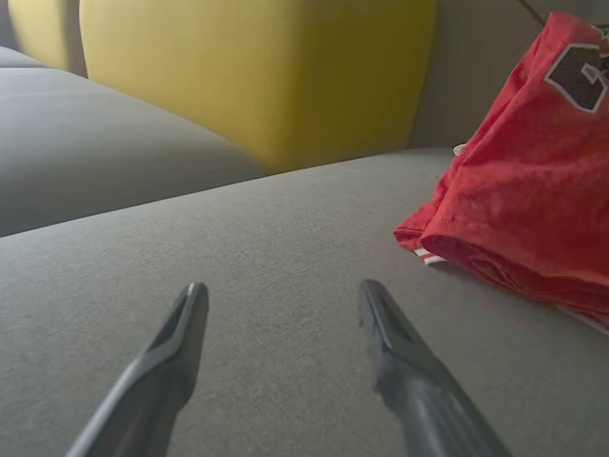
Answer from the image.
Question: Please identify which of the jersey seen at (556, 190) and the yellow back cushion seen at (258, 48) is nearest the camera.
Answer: jersey

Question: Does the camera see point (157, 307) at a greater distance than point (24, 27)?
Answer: no

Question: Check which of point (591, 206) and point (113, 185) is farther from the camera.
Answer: point (113, 185)

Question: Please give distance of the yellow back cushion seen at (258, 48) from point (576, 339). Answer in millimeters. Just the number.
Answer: 570

